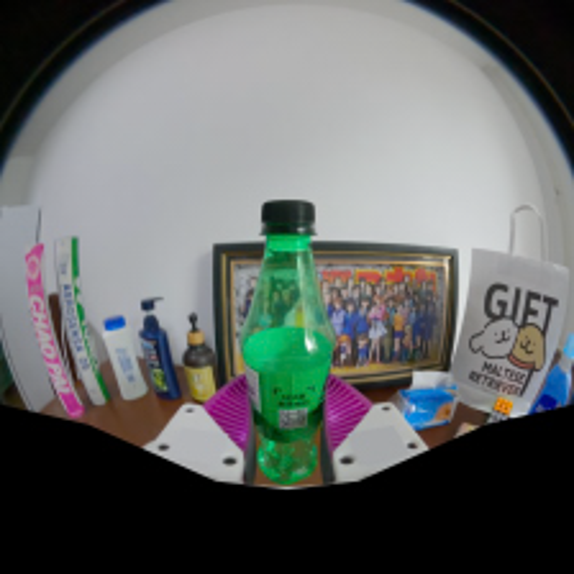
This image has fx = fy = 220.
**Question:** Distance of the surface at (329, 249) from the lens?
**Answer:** 47.6 cm

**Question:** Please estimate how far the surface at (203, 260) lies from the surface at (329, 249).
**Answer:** 31.7 cm

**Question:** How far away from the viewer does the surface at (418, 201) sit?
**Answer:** 51.2 cm

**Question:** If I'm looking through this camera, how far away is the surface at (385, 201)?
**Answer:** 51.7 cm

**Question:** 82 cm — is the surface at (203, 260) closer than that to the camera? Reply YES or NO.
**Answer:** YES

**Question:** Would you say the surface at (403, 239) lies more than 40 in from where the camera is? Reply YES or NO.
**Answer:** NO

